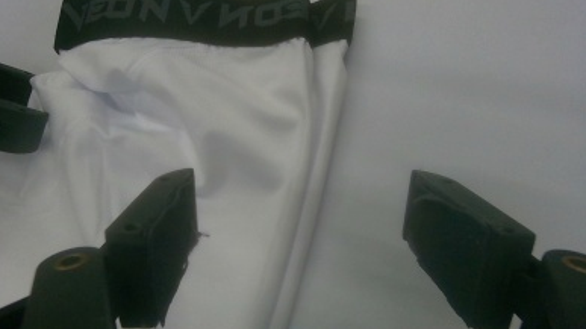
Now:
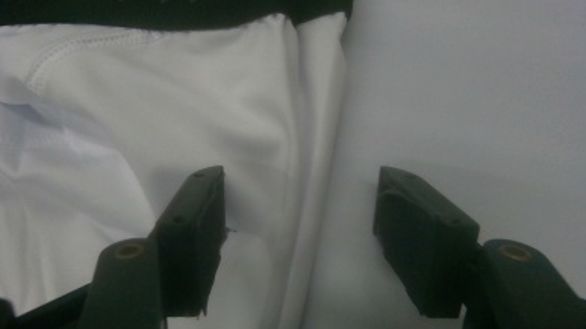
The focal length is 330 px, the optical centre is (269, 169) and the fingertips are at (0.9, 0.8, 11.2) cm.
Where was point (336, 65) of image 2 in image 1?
[340, 76]
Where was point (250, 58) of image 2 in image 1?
[279, 66]
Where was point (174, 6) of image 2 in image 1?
[227, 30]
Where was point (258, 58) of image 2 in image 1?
[285, 67]
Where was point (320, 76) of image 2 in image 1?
[328, 83]
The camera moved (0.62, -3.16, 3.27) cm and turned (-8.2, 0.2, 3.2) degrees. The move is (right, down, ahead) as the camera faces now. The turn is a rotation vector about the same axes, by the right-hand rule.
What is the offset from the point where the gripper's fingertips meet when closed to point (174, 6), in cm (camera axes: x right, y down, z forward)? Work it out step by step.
In image 1: (227, 30)
Lens distortion: small
Corrected for the turn = (227, 30) rotated by (8.2, -0.2, -3.2) degrees = (213, -27)
Shift in x = 213 - 174 = 39 px
Pixels from centre = 213 - 269 = -56 px
Depth = (focal length * move right - pixels from centre * move ahead) / shift = (330 * 0.62 - (-56) * 3.27) / 39 = (204.6 - (-183.12)) / 39 = 387.72 / 39 = 9.9 cm
Right of the camera = (x - centre x) * depth / focal length = (174 - 269) * 9.9 / 330 = -2.9 cm
Down from the camera = (y - centre y) * depth / focal length = (6 - 169) * 9.9 / 330 = -4.9 cm
Offset = (right, down, depth) - fingertips = (-2.9, -4.9, 9.9) - (0.9, 0.8, 11.2) = (-3.8, -5.7, -1.3) cm
Would the fingertips close on that exact spot? no
